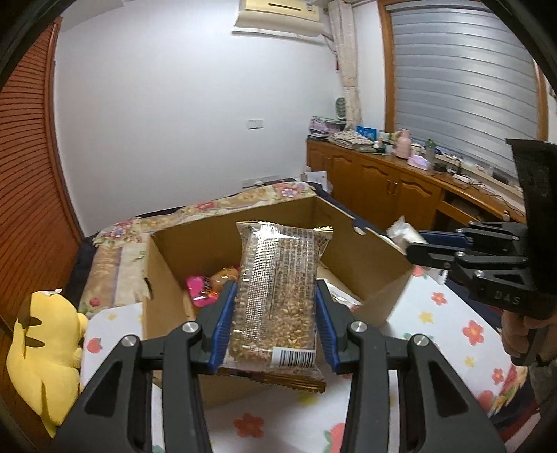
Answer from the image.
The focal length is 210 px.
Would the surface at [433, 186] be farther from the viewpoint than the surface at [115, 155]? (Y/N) N
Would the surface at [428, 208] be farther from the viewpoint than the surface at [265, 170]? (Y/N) N
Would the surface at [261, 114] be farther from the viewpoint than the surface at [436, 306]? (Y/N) Y
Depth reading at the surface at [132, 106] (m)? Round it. Looks like 1.3 m.
